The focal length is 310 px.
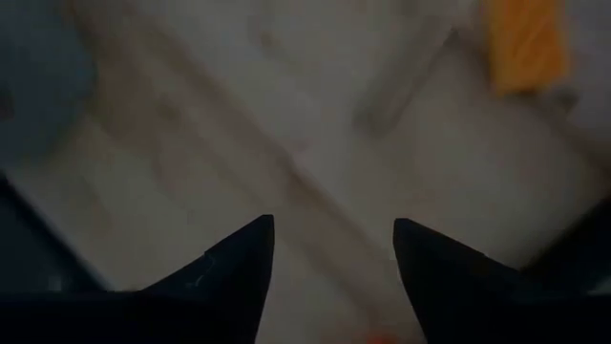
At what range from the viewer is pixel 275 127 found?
233 mm

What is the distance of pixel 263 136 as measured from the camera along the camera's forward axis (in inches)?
9.25

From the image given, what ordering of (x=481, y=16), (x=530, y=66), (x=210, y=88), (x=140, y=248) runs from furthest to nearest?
(x=140, y=248) > (x=210, y=88) > (x=481, y=16) > (x=530, y=66)

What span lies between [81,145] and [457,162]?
30.6 cm

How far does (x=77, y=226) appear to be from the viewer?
27.4cm

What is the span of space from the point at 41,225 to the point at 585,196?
43.2 centimetres

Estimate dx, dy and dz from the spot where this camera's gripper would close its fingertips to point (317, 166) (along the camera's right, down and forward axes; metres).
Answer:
(-0.004, -0.024, 0.119)

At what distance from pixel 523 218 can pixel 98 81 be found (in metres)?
0.343

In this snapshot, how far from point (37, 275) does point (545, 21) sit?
1.437 ft

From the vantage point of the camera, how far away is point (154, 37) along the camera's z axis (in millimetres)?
248

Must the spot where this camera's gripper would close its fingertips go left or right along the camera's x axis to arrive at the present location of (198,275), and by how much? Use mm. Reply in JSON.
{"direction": "left", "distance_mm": 33}

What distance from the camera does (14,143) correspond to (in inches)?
9.46

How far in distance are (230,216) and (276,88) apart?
10.5 cm

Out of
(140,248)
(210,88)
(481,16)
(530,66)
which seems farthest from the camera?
(140,248)

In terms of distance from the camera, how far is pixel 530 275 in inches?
7.82

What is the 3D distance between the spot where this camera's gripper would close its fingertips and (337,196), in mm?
118

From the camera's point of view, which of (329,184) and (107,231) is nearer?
(329,184)

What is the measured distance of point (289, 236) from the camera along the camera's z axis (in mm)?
235

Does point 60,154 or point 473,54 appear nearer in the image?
point 473,54

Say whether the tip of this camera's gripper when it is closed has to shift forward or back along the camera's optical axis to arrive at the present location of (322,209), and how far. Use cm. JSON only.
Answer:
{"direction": "forward", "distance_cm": 12.0}

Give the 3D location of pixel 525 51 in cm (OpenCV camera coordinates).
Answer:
(12.6, -7.2, 17.8)

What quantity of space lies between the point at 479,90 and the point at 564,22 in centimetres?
6.2

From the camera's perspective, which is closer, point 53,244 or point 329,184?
point 329,184

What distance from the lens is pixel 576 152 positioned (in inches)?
7.66

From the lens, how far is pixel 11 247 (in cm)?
28.4

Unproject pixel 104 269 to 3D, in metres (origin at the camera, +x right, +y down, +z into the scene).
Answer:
(-0.181, 0.085, 0.271)

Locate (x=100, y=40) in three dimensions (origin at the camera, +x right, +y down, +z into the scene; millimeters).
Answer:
(-175, -112, 258)
